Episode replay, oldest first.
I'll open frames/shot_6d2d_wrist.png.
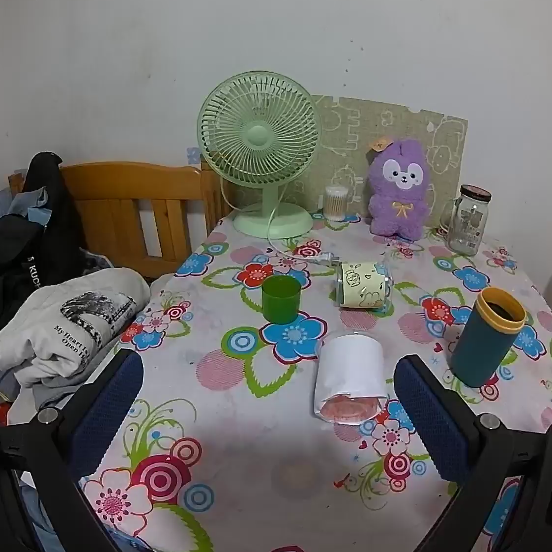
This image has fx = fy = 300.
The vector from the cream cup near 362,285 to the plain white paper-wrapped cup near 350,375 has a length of 0.161 m.
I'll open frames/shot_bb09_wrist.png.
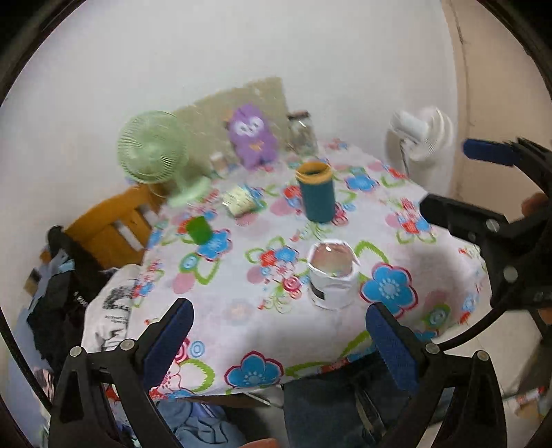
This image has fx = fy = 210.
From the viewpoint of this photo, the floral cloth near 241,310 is 0.310 m away.
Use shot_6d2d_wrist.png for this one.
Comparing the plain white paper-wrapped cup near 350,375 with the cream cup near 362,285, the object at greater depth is the cream cup.
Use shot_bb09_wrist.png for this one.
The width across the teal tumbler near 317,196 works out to 0.059 m.
